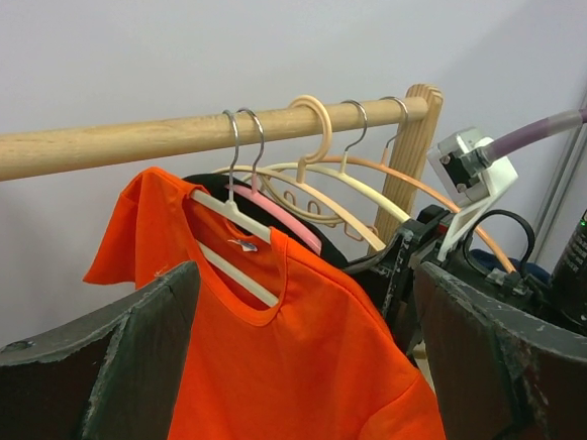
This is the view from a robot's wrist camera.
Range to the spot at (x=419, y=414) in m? 0.263 metres
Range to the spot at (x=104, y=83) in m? 0.539 metres
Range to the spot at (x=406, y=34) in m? 0.630 metres
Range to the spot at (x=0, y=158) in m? 0.238 metres
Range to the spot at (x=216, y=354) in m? 0.422 metres
